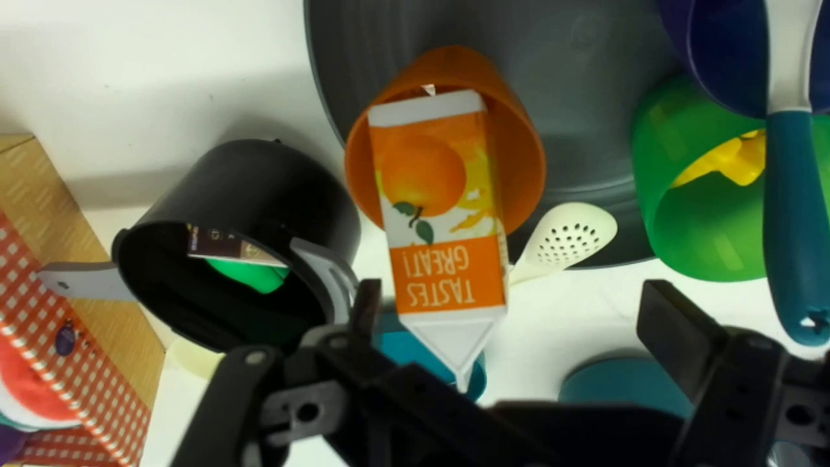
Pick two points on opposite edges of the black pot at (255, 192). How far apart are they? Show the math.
True size ≈ 13.3 cm
Edges: (172, 327), (334, 178)
Apparent size = √((334 - 172)² + (327 - 178)²) = 220 px
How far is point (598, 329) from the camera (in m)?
0.361
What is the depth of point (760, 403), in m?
0.087
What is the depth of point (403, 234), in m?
0.172
